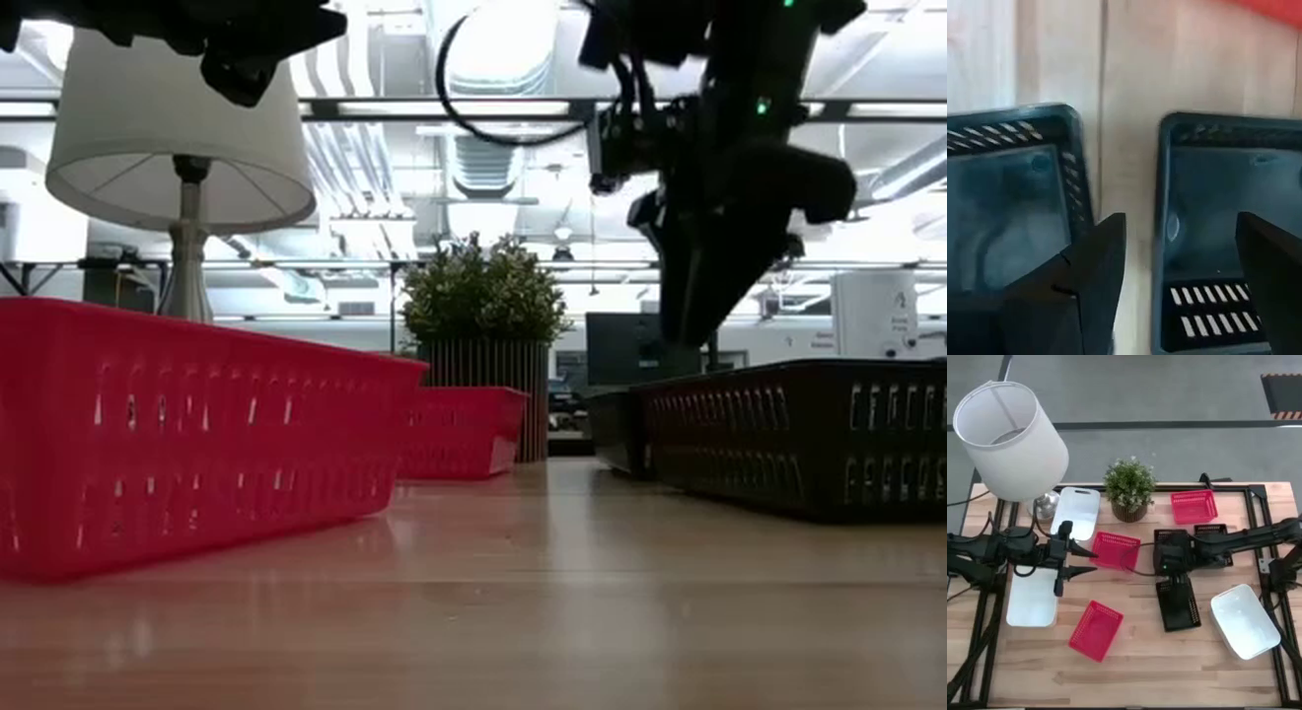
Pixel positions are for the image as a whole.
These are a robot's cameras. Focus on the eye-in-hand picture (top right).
Measured in 3D, the distance from the point at (956, 296) to the neighbour black basket at pixel (955, 208) is 5 cm.
Between the point at (1259, 17) and the point at (1039, 70), the distance is 13 cm.
The neighbour black basket at pixel (955, 208) lies at roughly 18 cm from the camera.
The estimated depth of the point at (1259, 17) from the camera is 18 cm.
The 3D distance between the point at (1125, 200) and the point at (971, 146) comes to 8 cm.
In camera coordinates, the point at (1039, 70) has a depth of 17 cm.
